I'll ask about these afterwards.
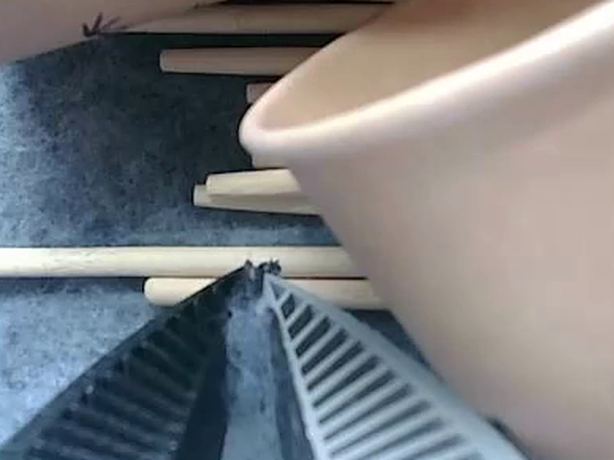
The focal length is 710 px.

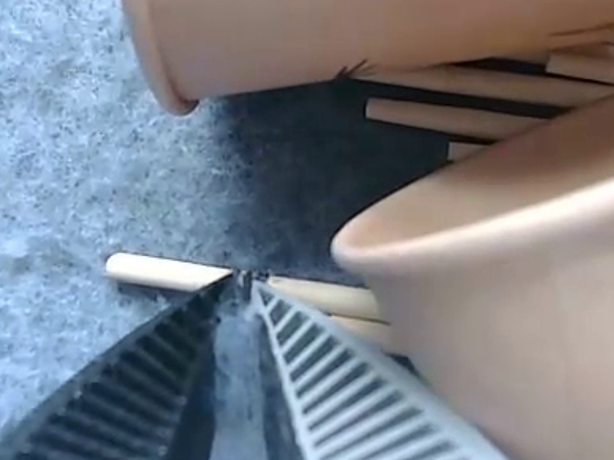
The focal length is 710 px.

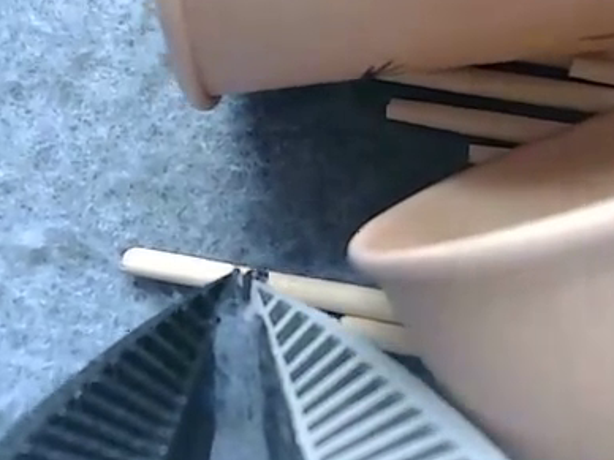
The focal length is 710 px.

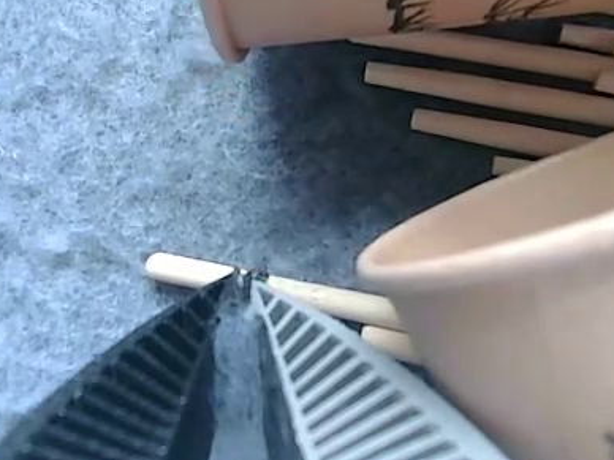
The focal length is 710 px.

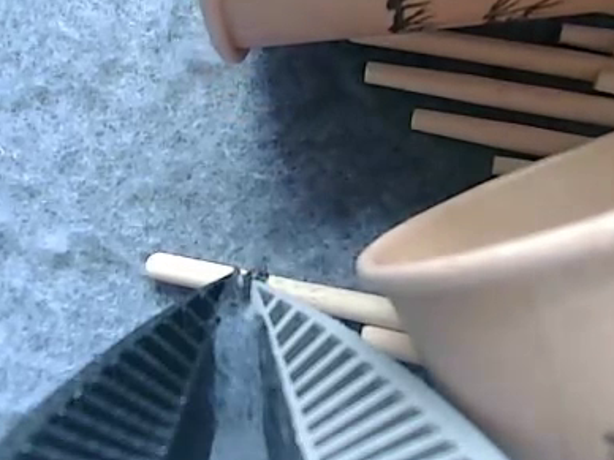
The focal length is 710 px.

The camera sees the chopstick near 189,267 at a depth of 14 centimetres.
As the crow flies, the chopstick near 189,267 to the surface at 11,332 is 4 centimetres.
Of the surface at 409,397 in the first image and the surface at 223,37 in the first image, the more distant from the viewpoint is the surface at 223,37 in the first image.
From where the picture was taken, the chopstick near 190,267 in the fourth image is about 14 centimetres away.
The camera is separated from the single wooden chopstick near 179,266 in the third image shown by 14 centimetres.
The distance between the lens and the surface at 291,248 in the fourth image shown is 14 centimetres.
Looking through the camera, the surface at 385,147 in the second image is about 14 centimetres away.
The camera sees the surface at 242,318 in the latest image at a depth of 14 centimetres.
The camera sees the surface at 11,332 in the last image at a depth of 15 centimetres.
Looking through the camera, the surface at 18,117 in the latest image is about 15 centimetres away.
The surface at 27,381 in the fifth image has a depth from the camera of 14 centimetres.
